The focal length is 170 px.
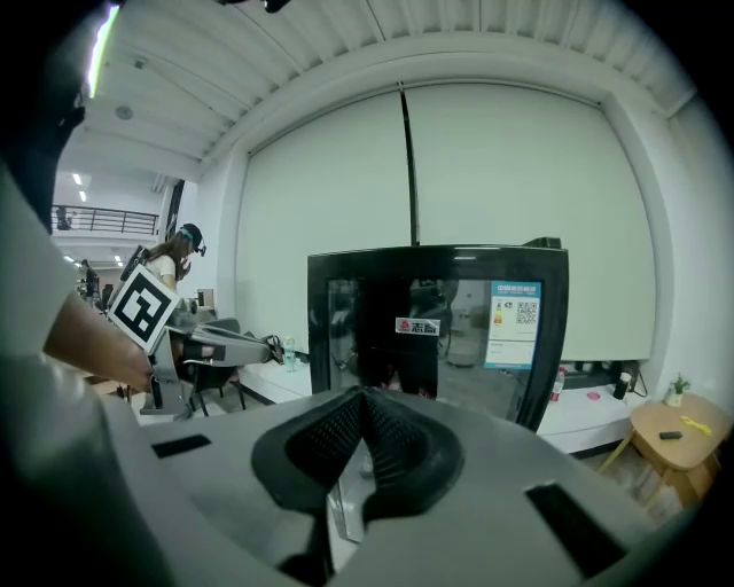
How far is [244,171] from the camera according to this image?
145.3cm

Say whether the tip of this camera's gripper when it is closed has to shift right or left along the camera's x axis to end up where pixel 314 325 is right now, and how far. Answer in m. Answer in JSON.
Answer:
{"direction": "left", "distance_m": 0.078}

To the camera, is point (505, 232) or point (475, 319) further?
point (505, 232)

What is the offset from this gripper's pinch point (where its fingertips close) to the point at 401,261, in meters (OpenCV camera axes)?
(0.053, -0.099, 0.111)

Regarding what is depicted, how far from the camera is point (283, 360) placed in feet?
4.425

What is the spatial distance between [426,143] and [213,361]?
1.337 metres

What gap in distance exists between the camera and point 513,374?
0.167m

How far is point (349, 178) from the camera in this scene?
1021 millimetres

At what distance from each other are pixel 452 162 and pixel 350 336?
3.672 feet

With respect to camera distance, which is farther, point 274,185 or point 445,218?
point 274,185

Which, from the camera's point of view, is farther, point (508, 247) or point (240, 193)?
point (240, 193)

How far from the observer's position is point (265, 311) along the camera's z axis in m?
1.436

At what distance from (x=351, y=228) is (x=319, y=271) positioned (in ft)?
2.835

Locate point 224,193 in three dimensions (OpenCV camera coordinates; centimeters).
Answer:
(-147.0, -108.7, 134.0)

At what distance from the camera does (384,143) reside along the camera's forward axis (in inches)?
35.85

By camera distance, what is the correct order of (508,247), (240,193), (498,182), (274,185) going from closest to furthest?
(508,247) → (498,182) → (274,185) → (240,193)

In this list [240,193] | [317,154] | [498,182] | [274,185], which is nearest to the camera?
[498,182]

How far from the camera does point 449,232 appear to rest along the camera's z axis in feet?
2.760

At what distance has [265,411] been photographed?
0.213ft

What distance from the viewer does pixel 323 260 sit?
0.868ft

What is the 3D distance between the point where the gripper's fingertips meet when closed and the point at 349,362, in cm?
16.1

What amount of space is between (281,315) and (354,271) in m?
1.306

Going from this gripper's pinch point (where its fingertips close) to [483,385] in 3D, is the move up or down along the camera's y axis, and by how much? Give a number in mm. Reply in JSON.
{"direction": "down", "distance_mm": 59}

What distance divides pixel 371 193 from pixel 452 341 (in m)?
1.049

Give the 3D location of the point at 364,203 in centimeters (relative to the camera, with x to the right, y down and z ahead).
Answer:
(-1.2, -58.5, 99.7)

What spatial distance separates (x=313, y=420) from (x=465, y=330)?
192mm

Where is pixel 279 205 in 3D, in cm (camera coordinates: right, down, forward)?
(-73.5, -78.1, 128.3)
